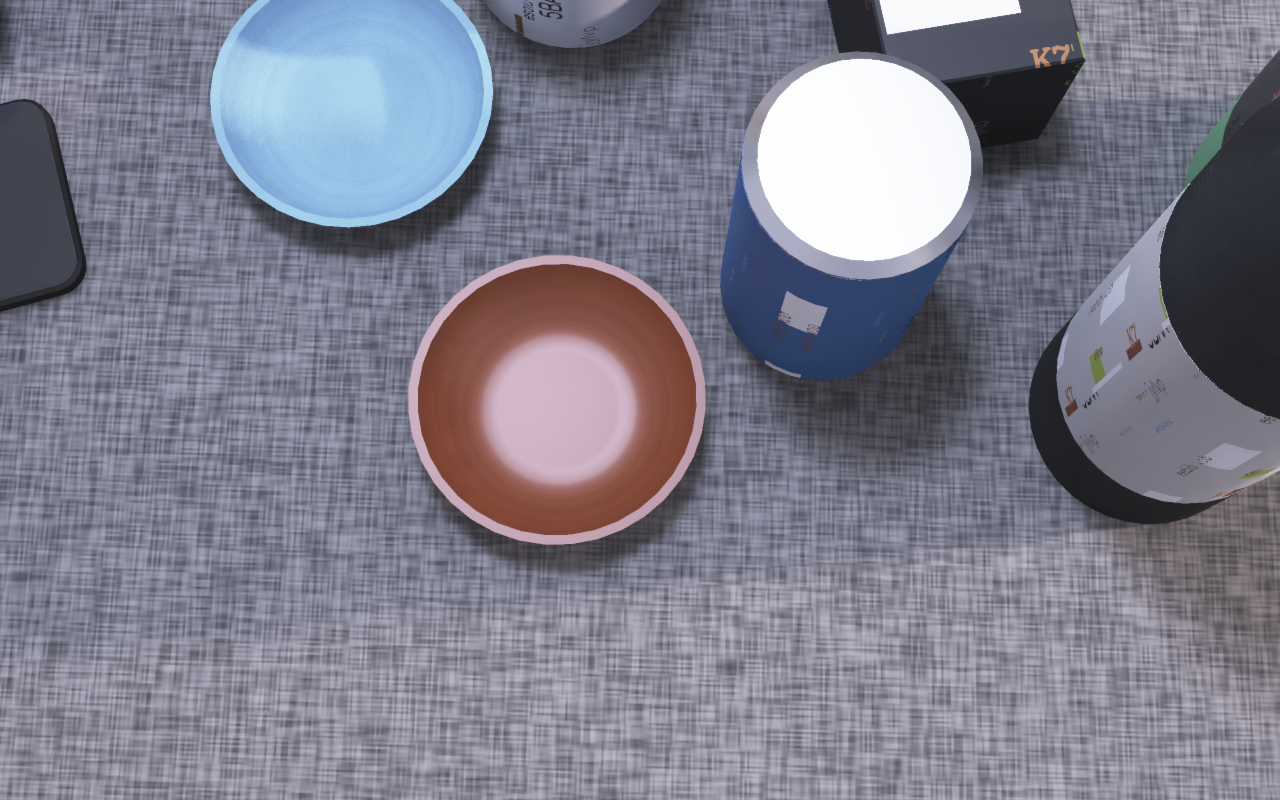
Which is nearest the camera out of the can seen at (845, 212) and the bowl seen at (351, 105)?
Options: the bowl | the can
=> the can
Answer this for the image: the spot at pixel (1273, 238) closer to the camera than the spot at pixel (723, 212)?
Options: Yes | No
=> Yes
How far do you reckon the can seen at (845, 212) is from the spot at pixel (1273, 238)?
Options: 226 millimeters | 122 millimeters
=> 122 millimeters
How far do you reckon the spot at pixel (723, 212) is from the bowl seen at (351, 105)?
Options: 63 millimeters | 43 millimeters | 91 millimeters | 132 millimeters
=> 132 millimeters
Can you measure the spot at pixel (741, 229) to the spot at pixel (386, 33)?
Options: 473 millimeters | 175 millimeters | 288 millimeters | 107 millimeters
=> 175 millimeters
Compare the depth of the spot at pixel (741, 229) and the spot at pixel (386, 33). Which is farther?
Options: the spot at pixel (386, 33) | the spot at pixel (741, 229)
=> the spot at pixel (386, 33)
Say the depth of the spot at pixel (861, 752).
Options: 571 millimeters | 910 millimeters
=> 571 millimeters
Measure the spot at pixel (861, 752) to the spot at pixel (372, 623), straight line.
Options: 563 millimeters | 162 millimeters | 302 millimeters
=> 162 millimeters
